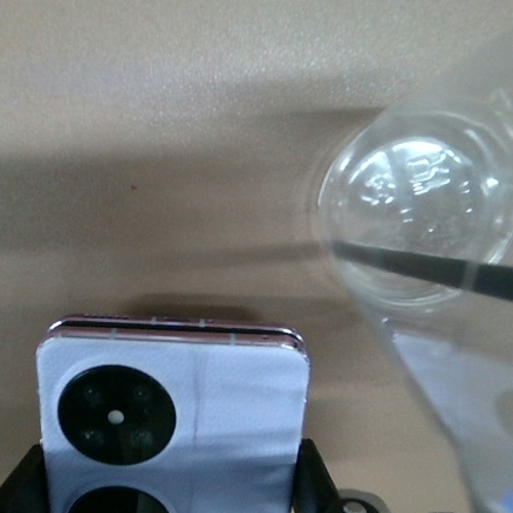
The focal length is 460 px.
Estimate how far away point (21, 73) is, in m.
0.128
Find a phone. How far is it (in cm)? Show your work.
Position in the image: (172, 418)
Edges: (42, 438), (300, 438)
Span in the image = 300 − 42 = 258 px
True span ≈ 7.2 cm
Depth = focal length × true span / span in the image = 460 × 7.2 / 258 = 12.8 cm
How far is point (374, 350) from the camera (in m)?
0.159
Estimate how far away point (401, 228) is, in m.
0.147
